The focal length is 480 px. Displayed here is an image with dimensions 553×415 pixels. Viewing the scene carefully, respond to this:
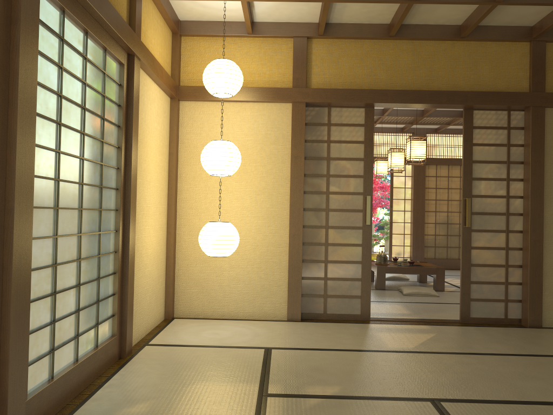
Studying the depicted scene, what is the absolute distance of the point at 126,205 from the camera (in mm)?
3525

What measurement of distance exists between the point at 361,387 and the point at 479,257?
264 centimetres

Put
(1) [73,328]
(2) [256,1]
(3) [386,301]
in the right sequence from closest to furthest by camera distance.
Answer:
1. (1) [73,328]
2. (2) [256,1]
3. (3) [386,301]

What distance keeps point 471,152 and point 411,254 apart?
543cm

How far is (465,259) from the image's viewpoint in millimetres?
4995

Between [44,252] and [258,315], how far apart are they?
2816 millimetres

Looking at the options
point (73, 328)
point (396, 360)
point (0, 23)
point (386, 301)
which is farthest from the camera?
point (386, 301)

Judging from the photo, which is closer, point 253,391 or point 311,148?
point 253,391

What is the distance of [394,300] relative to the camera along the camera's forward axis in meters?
6.20

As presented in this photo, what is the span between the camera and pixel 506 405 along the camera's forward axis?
2754mm

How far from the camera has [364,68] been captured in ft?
16.2

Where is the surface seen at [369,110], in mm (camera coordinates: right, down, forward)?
(975, -1020, 5040)

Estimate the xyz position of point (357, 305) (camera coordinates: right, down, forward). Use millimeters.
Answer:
(851, 1021, 5015)

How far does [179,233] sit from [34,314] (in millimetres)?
2617

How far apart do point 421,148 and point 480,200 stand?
1.56 m

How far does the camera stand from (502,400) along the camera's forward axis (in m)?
2.83

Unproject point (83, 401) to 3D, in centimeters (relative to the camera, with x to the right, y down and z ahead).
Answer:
(-108, 108, 267)

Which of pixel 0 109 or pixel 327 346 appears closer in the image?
pixel 0 109

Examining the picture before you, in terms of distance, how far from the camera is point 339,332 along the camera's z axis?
4.41 m

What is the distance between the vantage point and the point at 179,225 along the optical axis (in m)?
4.93

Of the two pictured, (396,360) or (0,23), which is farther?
(396,360)

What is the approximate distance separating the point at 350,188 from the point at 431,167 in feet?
19.1

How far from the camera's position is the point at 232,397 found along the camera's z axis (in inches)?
109
